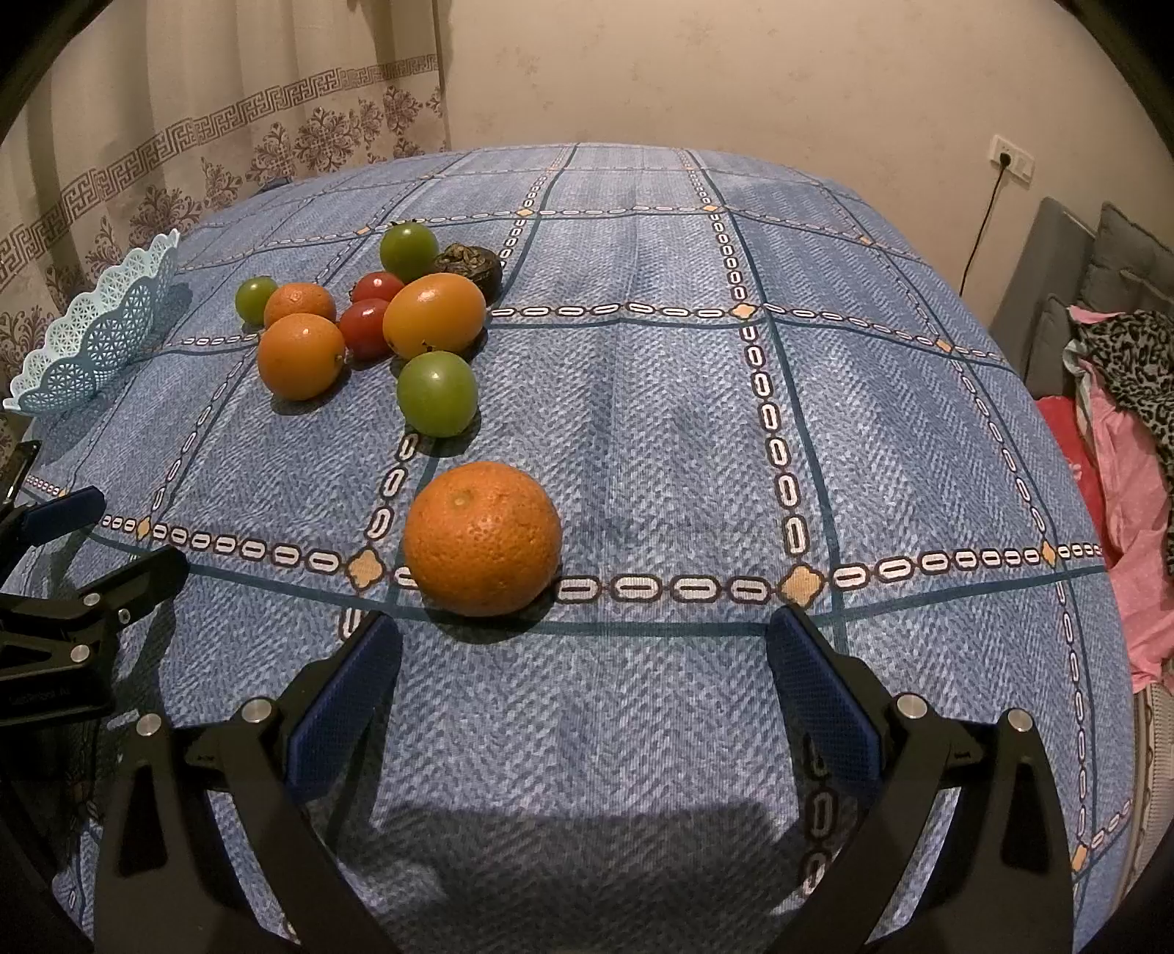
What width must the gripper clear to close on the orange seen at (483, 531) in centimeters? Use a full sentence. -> The orange seen at (483, 531) is roughly 3.8 centimeters across.
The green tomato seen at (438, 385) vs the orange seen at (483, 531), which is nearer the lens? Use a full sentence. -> Checking the green tomato seen at (438, 385) against the orange seen at (483, 531), the one with less depth is the orange.
